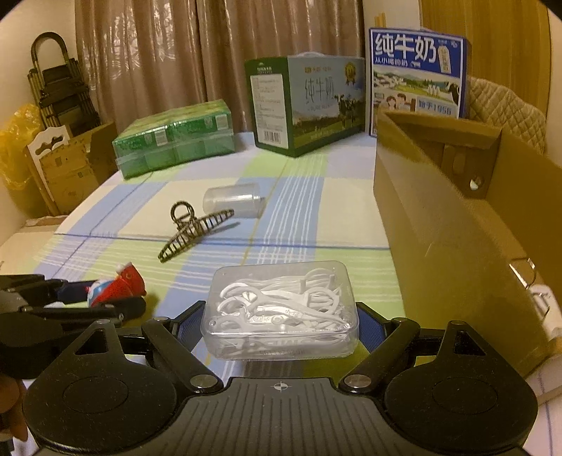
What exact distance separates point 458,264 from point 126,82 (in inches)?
73.45

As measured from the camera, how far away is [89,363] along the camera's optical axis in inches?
2.08

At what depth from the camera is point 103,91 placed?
1.274 metres

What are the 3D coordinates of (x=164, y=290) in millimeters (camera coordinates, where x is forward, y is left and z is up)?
(251, 121, -50)

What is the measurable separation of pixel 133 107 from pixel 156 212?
1.485 meters

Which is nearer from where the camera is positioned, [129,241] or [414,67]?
[129,241]

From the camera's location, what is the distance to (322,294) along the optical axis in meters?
0.128

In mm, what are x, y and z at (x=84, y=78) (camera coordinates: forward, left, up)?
(1205, 1426, 1194)

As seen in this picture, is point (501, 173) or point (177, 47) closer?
point (501, 173)

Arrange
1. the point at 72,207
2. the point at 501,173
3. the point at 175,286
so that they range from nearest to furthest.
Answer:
the point at 175,286 < the point at 501,173 < the point at 72,207

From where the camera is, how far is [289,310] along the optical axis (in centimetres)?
12.2

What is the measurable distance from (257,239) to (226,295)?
0.577 feet

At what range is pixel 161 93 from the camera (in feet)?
4.234

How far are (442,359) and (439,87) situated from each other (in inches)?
21.43

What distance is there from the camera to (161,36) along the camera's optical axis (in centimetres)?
105.0

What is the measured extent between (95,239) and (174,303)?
0.219 m

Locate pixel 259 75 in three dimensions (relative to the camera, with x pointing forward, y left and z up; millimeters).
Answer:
(427, 42, 319)

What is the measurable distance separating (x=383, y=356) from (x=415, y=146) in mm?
158

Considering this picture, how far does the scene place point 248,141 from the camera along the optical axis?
1.929 feet

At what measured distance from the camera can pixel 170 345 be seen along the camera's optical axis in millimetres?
73

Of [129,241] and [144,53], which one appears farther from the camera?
[144,53]

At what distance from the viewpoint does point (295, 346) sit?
10.9cm

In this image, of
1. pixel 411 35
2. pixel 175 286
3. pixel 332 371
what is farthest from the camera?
pixel 411 35
